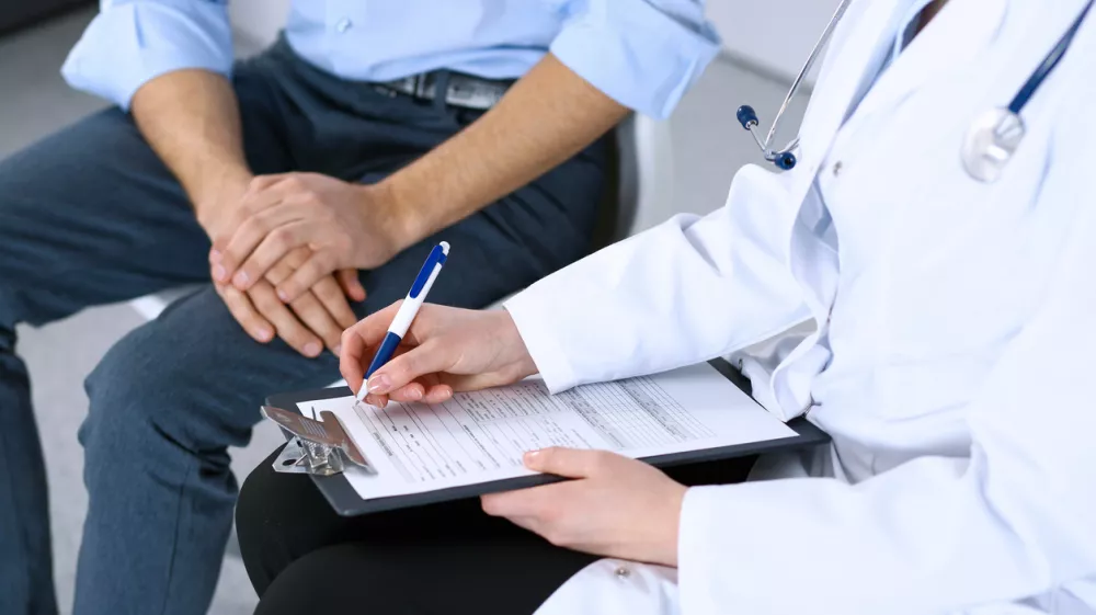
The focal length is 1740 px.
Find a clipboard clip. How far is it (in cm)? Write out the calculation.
Position in the image: (315, 444)
Edges: (262, 414), (375, 470)
Apparent size = √((375 − 262)² + (470 − 414)²) = 126 px
Actual size ≈ 7.3 cm
Distance from the camera = focal length × actual size ÷ apparent size = 1740 × 7.3 ÷ 126 = 100.8 cm
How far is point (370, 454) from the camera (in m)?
1.01
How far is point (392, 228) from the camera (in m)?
1.37
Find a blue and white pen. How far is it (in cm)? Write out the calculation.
Position in the image: (407, 312)
Edges: (358, 400), (446, 242)
Apparent size = √((446 − 358)² + (400 − 242)²) = 181 px
Actual size ≈ 11.5 cm
Distance from the camera = focal length × actual size ÷ apparent size = 1740 × 11.5 ÷ 181 = 110.6 cm
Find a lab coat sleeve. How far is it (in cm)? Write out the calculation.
Position in the image: (668, 294)
Edges: (529, 351), (786, 243)
Apparent size = √((786 − 529)² + (351 − 243)²) = 279 px
Actual size ≈ 18.0 cm
Distance from the camera = focal length × actual size ÷ apparent size = 1740 × 18.0 ÷ 279 = 112.3 cm
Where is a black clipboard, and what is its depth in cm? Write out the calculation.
Position in the image: (358, 508)
Edges: (315, 477), (828, 437)
Apparent size = √((828 − 315)² + (477 − 437)²) = 515 px
Actual size ≈ 29.7 cm
Distance from the camera = focal length × actual size ÷ apparent size = 1740 × 29.7 ÷ 515 = 100.3 cm
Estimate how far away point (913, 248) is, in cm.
97.7
